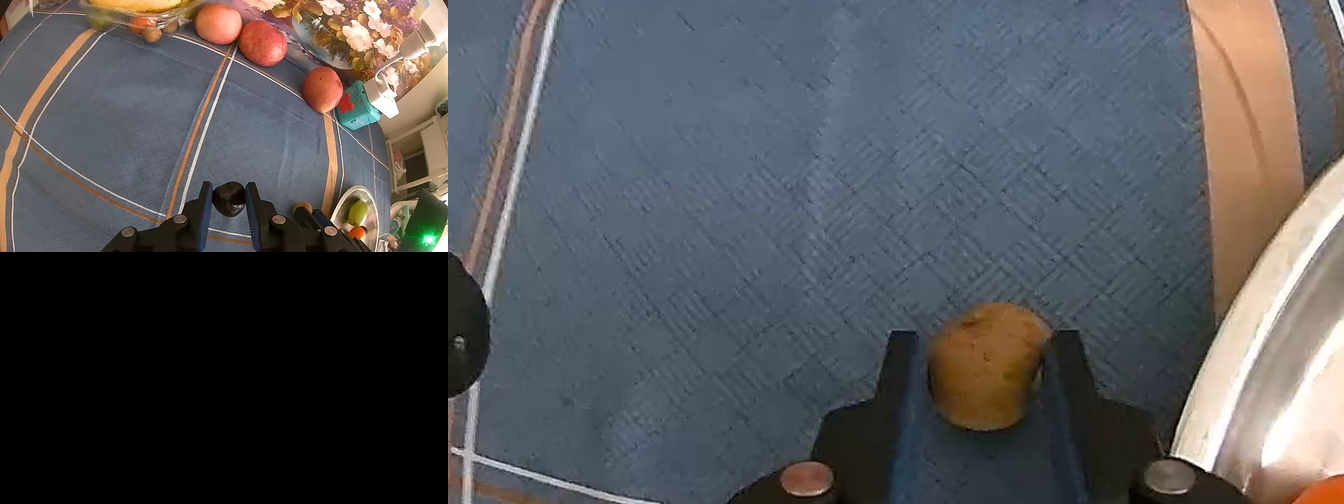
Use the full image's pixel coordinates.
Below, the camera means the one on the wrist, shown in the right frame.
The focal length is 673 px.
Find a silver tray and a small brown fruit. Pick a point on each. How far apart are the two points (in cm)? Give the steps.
Silver tray: at (1265, 303), depth: about 11.3 cm
Small brown fruit: at (986, 367), depth: about 12.3 cm
Gap in the image plane: about 5.2 cm
Depth gap = 12.3 - 11.3 = 1.0 cm
Distance = sqrt(gap in the image plane^2 + depth gap^2) = sqrt(5.2^2 + 1.0^2) = 5.3 cm
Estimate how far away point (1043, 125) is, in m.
0.159
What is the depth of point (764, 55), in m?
0.173
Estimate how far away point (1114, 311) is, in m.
0.143
